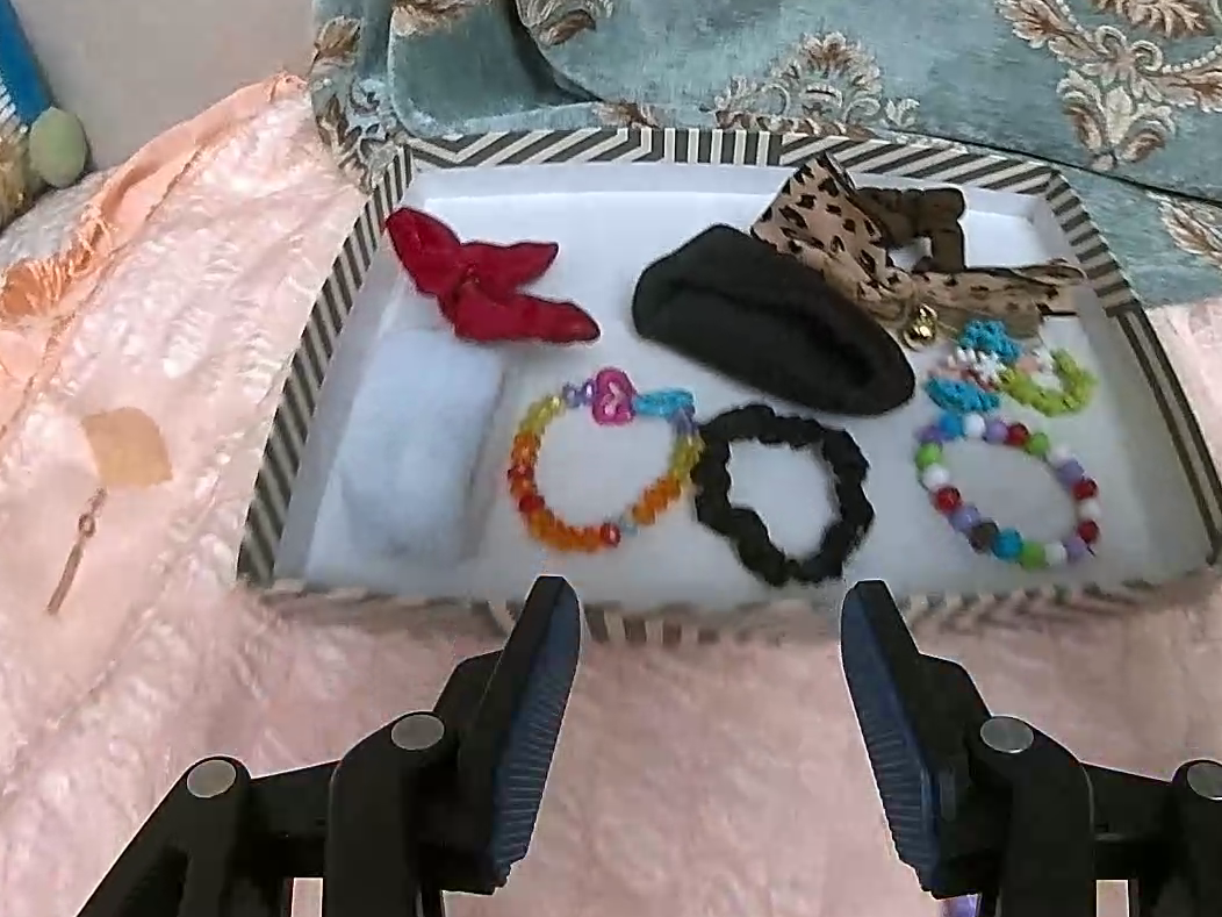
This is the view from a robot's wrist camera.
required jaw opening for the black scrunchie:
6 centimetres
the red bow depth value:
23 centimetres
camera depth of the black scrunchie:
25 centimetres
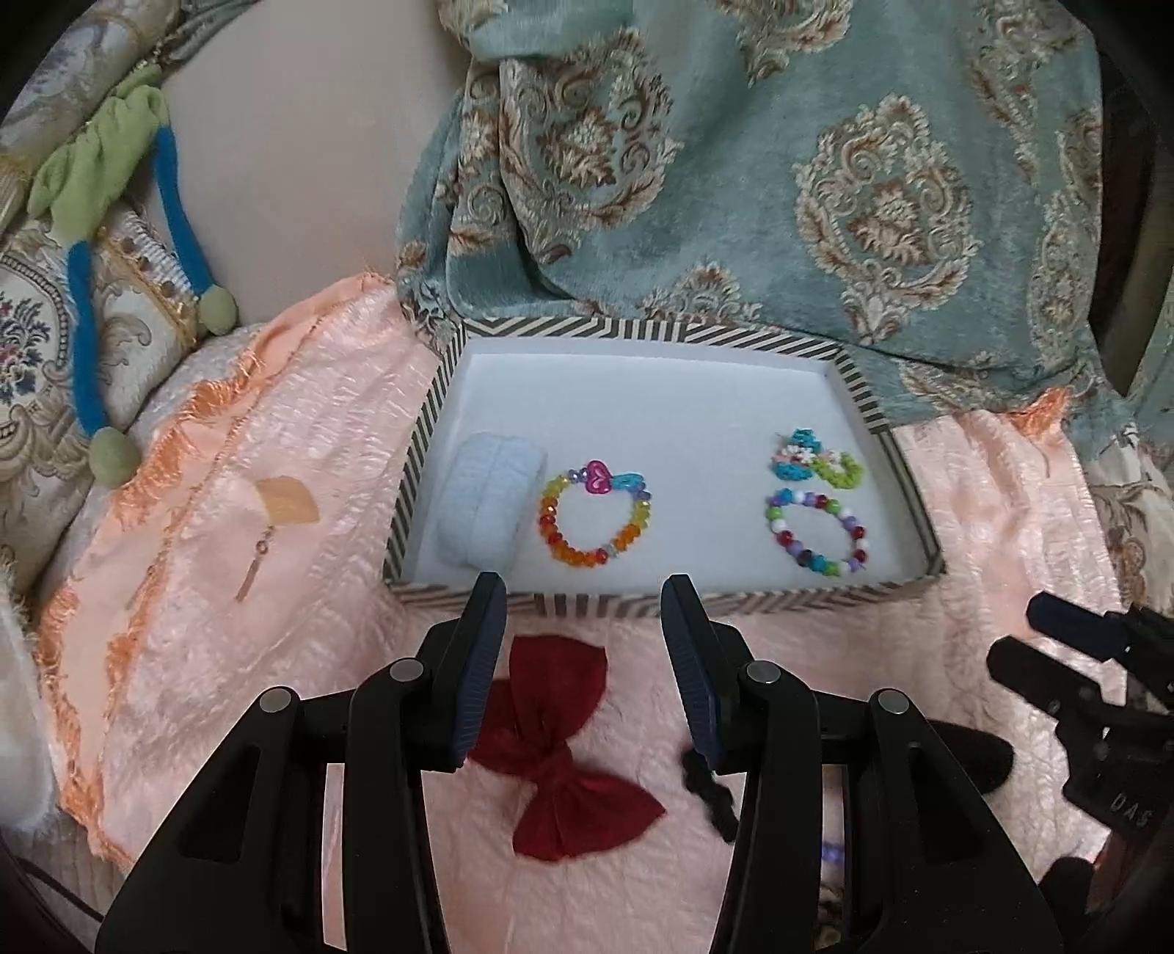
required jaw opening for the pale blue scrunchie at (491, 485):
5 centimetres
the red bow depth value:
15 centimetres
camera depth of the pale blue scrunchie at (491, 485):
24 centimetres
